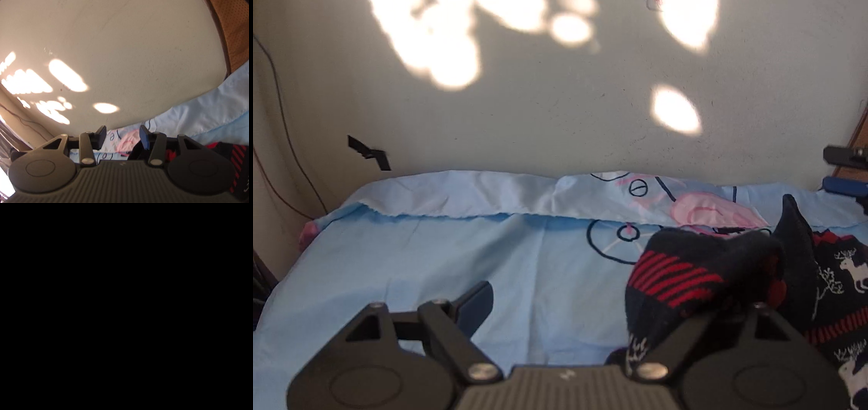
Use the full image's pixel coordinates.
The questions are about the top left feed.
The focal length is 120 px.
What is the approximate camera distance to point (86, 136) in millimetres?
85

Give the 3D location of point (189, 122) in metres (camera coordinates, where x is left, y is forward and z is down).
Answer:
(-0.103, 0.160, 0.031)

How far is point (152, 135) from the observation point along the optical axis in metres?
0.10

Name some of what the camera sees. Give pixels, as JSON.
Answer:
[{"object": "cream wall", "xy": [124, 54]}]

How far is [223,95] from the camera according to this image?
0.12 m

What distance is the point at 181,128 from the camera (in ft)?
0.55

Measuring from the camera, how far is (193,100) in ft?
0.54

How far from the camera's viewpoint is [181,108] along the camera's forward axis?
0.18 m

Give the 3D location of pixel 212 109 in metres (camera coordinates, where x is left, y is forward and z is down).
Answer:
(-0.127, 0.132, 0.010)

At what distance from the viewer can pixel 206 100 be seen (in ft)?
0.47

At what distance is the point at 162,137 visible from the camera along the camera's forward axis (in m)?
0.09
